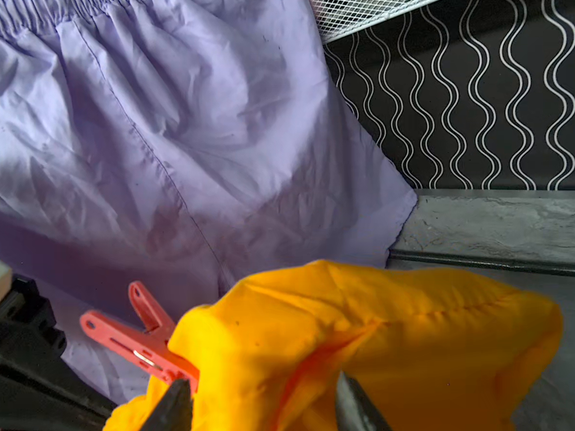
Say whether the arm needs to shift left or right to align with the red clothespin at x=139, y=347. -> left
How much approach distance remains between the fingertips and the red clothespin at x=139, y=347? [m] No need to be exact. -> 0.04 m
